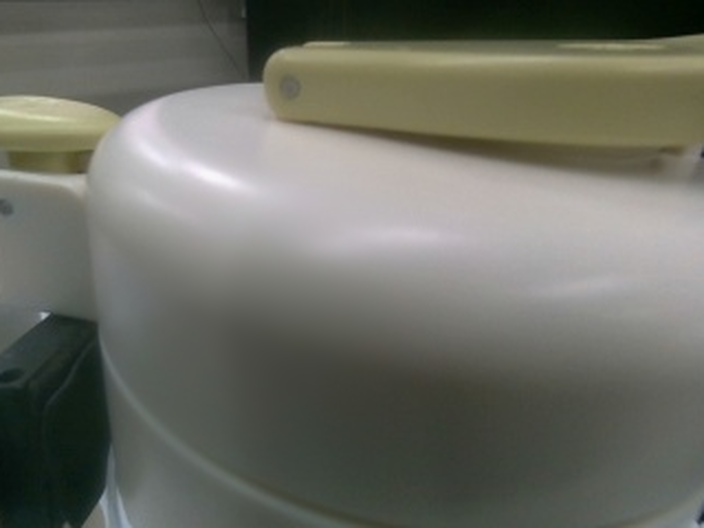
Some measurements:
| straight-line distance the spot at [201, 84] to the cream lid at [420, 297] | 151.2 centimeters. |
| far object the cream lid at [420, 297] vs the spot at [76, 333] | The spot at [76, 333]. |
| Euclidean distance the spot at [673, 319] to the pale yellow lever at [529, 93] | 2.9 centimeters. |
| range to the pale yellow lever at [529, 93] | 5.8 centimeters. |
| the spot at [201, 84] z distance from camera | 138.4 centimeters. |
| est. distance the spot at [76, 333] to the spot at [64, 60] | 137.1 centimeters. |
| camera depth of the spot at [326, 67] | 6.5 centimeters. |
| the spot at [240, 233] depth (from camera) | 4.9 centimeters. |
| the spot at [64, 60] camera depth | 114.1 centimeters. |
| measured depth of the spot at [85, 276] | 7.3 centimeters. |
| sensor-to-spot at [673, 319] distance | 4.7 centimeters. |
